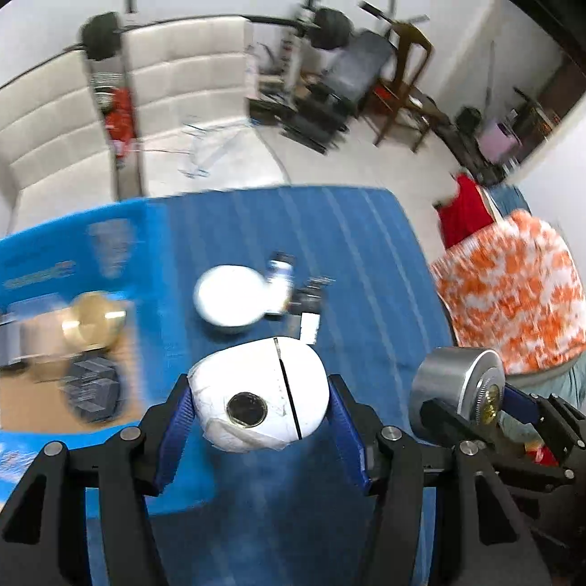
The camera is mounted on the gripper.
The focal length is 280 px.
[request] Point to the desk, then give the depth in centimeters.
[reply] (347, 235), 36.3 centimetres
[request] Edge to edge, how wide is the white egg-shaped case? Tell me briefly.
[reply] Somewhere near 5.3 centimetres.
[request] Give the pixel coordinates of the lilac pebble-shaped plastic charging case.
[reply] The camera can't see the lilac pebble-shaped plastic charging case from here.
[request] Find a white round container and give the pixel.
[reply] (230, 295)
